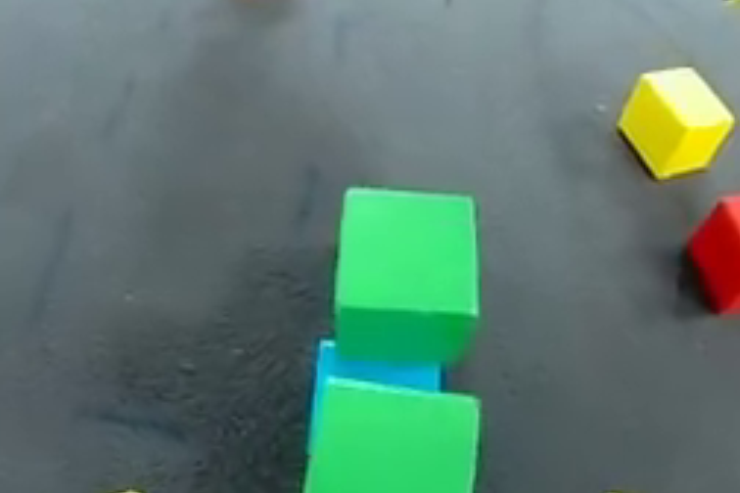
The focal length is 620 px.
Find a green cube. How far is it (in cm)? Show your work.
Pixel: (394, 450)
Opposite edges: (311, 454), (474, 476)
Span in the image = √((474 − 311)² + (476 − 454)²) = 164 px
Real span ≈ 3.1 cm
Distance from the camera = focal length × real span / span in the image = 620 × 3.1 / 164 = 11.7 cm
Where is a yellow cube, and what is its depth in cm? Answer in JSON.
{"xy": [676, 121], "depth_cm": 20.6}
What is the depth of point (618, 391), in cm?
18.3
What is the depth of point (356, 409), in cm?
11.8
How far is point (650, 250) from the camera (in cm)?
21.1
